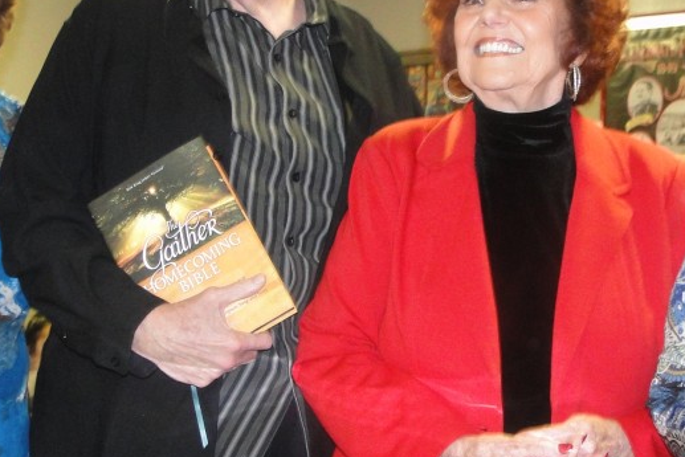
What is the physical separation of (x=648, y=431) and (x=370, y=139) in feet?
2.22

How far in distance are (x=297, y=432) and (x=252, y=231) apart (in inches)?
15.2

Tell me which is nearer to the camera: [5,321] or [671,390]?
[671,390]

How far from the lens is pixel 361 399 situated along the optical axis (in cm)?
168

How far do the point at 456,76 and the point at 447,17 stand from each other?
0.39ft

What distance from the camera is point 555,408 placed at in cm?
167

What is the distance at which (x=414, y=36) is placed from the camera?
669cm

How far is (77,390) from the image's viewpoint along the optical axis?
1.82 meters

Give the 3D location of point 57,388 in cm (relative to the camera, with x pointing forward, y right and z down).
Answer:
(185, -48, 27)

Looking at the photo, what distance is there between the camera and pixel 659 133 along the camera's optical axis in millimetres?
5993

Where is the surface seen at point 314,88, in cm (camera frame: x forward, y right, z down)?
(200, -5, -26)

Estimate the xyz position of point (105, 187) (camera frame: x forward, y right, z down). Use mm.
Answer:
(1836, -400, -69)

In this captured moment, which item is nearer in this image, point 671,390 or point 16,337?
point 671,390

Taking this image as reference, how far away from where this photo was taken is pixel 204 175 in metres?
1.69

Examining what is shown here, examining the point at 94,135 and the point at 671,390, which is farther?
the point at 94,135

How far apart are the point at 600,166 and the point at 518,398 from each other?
436 millimetres

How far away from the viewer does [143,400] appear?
1.76m

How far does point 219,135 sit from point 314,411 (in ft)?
1.59

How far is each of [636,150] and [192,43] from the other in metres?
0.80

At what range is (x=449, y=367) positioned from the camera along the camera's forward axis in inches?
67.6

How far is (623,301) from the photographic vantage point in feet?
5.67
